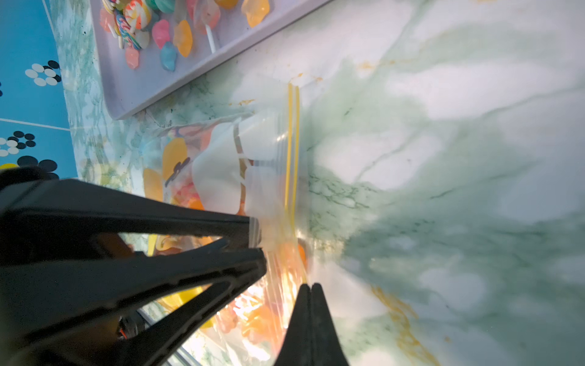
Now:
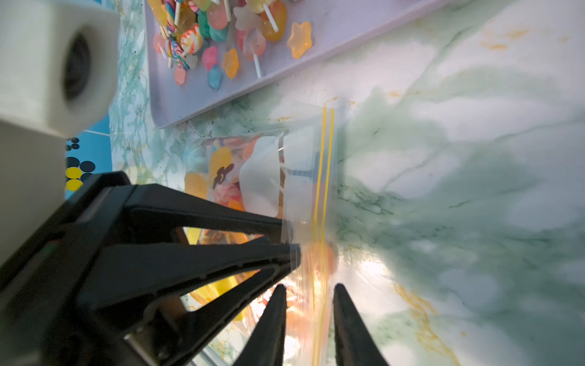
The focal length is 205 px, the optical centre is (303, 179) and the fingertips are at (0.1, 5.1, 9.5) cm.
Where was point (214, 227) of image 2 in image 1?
[150, 230]
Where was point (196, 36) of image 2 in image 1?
[141, 8]
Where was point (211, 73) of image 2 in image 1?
[163, 51]
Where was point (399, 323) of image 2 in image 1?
[378, 328]
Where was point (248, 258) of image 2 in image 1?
[183, 273]
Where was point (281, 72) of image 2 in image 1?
[236, 44]
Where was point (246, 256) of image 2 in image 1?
[180, 271]
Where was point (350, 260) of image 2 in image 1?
[324, 260]
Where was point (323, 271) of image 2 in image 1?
[295, 273]
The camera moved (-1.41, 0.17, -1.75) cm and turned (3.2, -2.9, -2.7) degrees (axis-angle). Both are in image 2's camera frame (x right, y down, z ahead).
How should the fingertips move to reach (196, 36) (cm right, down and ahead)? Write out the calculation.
Same point in image 1: (141, 8)
Lens distortion: small
With the camera's turn undone = (141, 8) rotated by (-3.2, 2.9, 2.7) degrees = (171, 26)
Disparity in x = 171 - 196 = -25 px
Pixels from centre = 171 - 303 = -132 px
Depth = (focal length · move right - pixels from centre · move ahead) / disparity = (205 · (-1.41) - (-132) · (-1.75)) / (-25) = (-289.05 - 231) / (-25) = -520.05 / (-25) = 20.8 cm
Right of the camera ≈ -11.0 cm
Down from the camera ≈ -13.6 cm
From the fingertips = (right, down, depth) - fingertips = (-11.0, -13.6, 20.8) - (0.1, 5.1, 9.5) = (-11.1, -18.7, 11.3) cm
Between the fingers? no
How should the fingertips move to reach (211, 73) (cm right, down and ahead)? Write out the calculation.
Same point in image 1: (163, 51)
Lens distortion: small
With the camera's turn undone = (163, 51) rotated by (-3.2, 2.9, 2.7) degrees = (187, 64)
Disparity in x = 187 - 211 = -24 px
Pixels from centre = 187 - 303 = -116 px
Depth = (focal length · move right - pixels from centre · move ahead) / disparity = (205 · (-1.41) - (-116) · (-1.75)) / (-24) = (-289.05 - 203) / (-24) = -492.05 / (-24) = 20.5 cm
Right of the camera ≈ -9.3 cm
Down from the camera ≈ -9.9 cm
From the fingertips = (right, down, depth) - fingertips = (-9.3, -9.9, 20.5) - (0.1, 5.1, 9.5) = (-9.4, -15.0, 11.0) cm
Between the fingers? no
